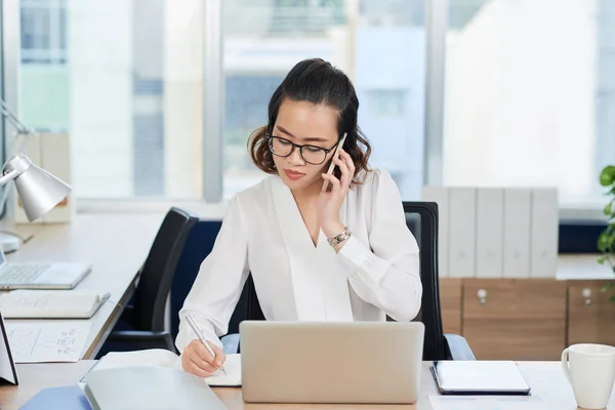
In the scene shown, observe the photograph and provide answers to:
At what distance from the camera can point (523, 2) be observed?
399 cm

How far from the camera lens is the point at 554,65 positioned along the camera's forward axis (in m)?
4.02

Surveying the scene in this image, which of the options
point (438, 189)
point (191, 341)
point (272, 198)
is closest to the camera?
point (191, 341)

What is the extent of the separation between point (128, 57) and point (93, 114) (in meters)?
0.30

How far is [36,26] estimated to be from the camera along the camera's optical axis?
4.03 m

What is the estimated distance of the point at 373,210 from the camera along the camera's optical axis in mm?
2010

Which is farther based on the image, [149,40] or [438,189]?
[149,40]

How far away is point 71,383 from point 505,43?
2.94m

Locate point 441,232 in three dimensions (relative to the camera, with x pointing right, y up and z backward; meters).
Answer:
(0.50, -0.10, -3.38)

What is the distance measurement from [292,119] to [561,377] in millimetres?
741

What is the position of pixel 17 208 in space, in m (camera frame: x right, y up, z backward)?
(-1.18, -0.01, -3.68)

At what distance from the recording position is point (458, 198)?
11.0ft

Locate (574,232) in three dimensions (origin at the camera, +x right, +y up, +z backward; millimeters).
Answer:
(1191, -121, -4008)

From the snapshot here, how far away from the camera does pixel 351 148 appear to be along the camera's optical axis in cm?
203

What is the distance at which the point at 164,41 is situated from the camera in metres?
4.03

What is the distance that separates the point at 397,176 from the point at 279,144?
230 centimetres

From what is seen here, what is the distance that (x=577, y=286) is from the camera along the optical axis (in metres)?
3.44

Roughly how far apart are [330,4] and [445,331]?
1552 millimetres

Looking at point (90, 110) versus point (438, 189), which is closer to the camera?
point (438, 189)

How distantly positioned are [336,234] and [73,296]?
0.81 m

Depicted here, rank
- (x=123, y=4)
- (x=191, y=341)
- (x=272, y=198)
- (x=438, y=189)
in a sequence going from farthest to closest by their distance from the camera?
(x=123, y=4), (x=438, y=189), (x=272, y=198), (x=191, y=341)

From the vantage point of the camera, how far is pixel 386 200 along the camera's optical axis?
2002 millimetres
